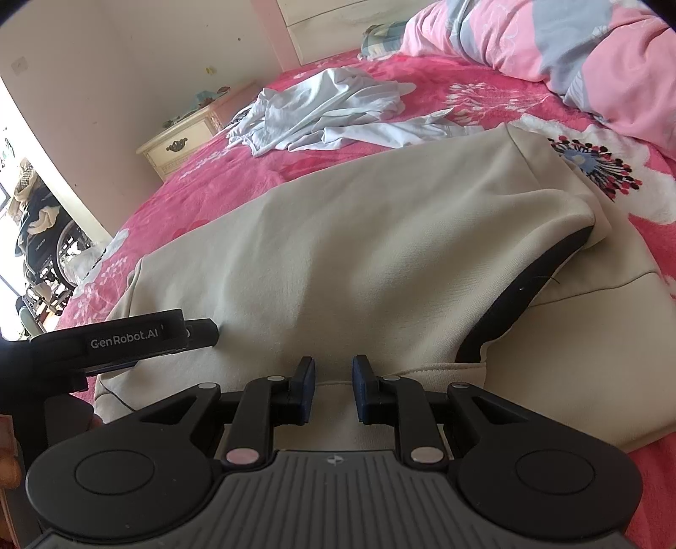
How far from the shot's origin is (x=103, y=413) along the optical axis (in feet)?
0.708

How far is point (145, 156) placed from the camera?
1.218 m

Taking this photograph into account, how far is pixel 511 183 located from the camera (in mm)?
174

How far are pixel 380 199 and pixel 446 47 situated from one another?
58.7 centimetres

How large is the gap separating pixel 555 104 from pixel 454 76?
23.7cm

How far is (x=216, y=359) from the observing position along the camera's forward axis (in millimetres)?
166

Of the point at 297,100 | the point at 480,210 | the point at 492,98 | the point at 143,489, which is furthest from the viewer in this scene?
the point at 297,100

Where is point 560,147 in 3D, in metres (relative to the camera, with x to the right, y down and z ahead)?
(0.232, -0.150, 0.242)

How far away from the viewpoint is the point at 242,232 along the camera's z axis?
254 millimetres

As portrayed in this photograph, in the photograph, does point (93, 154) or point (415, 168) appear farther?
point (93, 154)

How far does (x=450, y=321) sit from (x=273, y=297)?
10.0 centimetres

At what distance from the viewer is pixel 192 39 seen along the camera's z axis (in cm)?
105.6

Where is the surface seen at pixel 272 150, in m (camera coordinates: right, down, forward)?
(-0.111, -0.241, 0.493)

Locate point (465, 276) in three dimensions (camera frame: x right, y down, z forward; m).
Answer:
(0.064, -0.008, 0.150)

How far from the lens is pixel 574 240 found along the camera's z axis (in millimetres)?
133

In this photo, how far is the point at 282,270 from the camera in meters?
0.196

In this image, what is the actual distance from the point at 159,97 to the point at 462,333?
198.1 cm

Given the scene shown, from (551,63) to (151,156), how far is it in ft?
5.063

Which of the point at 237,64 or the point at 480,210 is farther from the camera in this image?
the point at 237,64

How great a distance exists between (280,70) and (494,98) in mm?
1150

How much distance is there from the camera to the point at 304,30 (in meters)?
0.899

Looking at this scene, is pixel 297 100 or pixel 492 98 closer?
pixel 492 98

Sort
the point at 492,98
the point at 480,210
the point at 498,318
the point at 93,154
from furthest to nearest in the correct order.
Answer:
1. the point at 93,154
2. the point at 492,98
3. the point at 480,210
4. the point at 498,318
